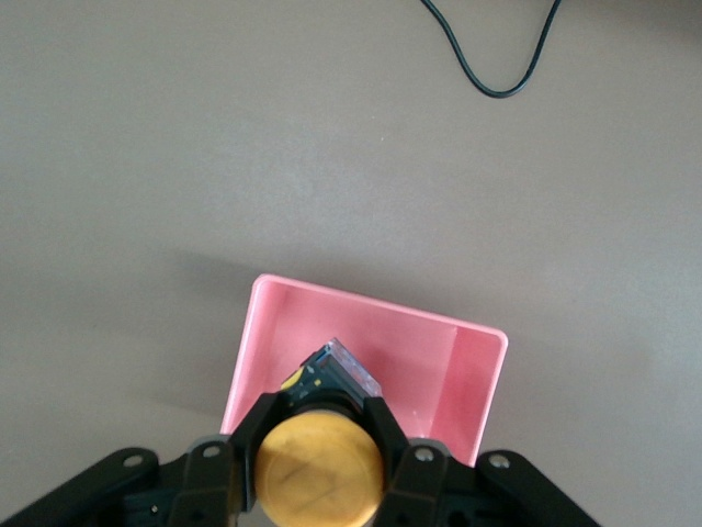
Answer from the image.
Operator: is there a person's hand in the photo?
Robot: no, there isn't one.
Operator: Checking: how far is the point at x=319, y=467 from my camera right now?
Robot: 4.8 in.
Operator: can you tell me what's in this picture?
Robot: a black gripper with a round yellow part is over a pink bin holding a small dark package, with a dark cable lying on a plain grey surface.
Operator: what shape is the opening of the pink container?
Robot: it's rectangular.
